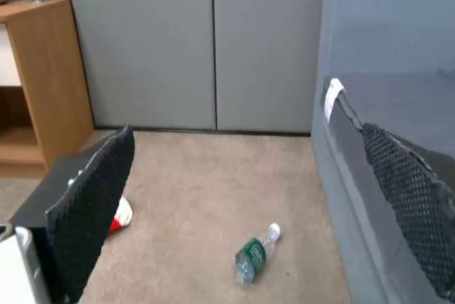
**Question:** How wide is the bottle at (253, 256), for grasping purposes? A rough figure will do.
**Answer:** about 6cm

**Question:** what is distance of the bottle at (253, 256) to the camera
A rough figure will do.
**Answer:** about 65cm

